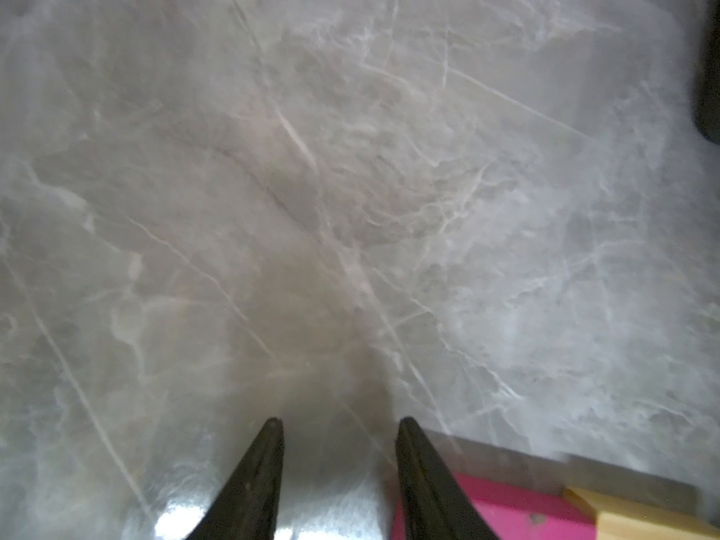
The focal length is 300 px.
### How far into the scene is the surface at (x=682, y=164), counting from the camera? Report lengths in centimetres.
I'd say 13.5 centimetres.

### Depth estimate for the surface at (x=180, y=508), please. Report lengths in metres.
The camera is 0.090 metres from the surface at (x=180, y=508).

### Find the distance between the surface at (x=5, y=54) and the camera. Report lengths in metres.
Roughly 0.086 metres.

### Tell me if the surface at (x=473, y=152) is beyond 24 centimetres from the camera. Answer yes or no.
No.

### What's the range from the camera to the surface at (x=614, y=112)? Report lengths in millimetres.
130 millimetres.

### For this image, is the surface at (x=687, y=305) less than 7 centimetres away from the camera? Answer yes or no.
No.

